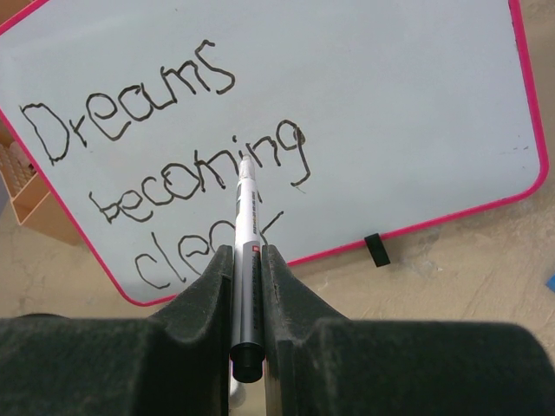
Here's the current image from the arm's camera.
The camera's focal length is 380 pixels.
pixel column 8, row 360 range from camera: 0.03 m
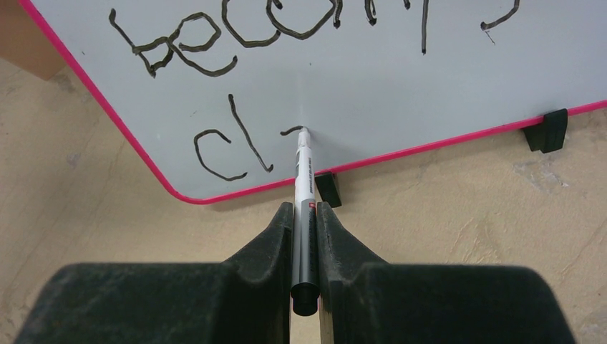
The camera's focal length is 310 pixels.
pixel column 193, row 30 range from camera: 0.16 m
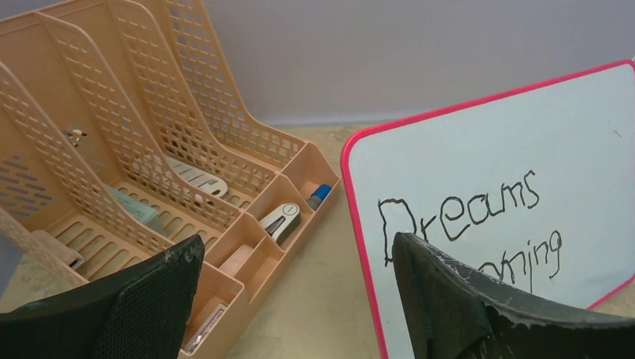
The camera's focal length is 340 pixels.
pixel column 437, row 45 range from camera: 0.63 m
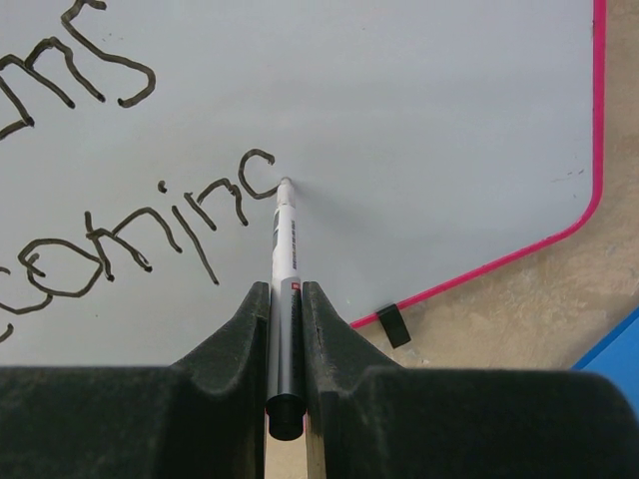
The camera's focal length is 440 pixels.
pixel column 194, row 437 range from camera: 0.04 m
